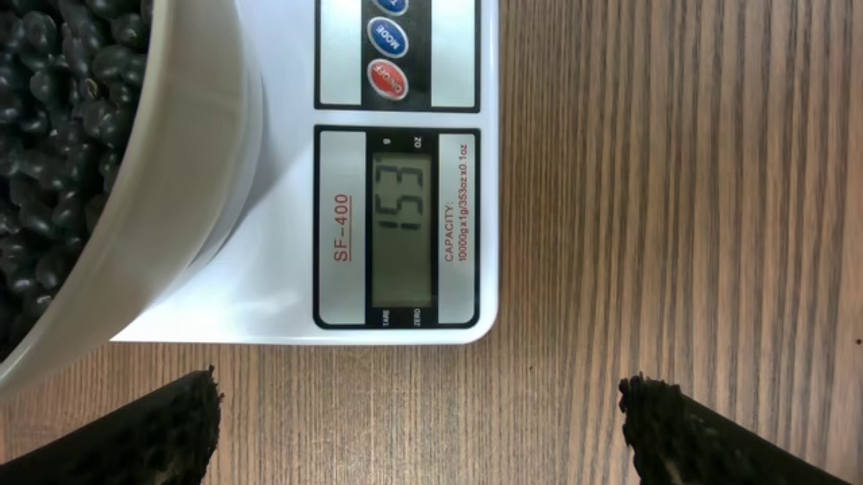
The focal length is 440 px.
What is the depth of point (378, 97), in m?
0.147
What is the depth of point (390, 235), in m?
0.147
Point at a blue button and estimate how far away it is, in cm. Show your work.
Location: (387, 38)
Edge pixels: (370, 24), (406, 51)
Apparent size = √((406 − 370)² + (51 − 24)²) = 45 px
True size ≈ 1.5 cm
Distance from the camera = focal length × true size ÷ apparent size = 440 × 1.5 ÷ 45 = 14.7 cm
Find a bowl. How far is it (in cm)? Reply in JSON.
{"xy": [115, 282], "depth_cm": 8.4}
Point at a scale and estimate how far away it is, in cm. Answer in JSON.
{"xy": [355, 262], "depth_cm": 14.6}
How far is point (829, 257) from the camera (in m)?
0.162
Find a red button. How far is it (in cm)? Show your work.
Location: (387, 80)
Edge pixels: (371, 62), (404, 96)
Apparent size = √((404 − 371)² + (96 − 62)²) = 47 px
True size ≈ 1.6 cm
Distance from the camera = focal length × true size ÷ apparent size = 440 × 1.6 ÷ 47 = 15.0 cm
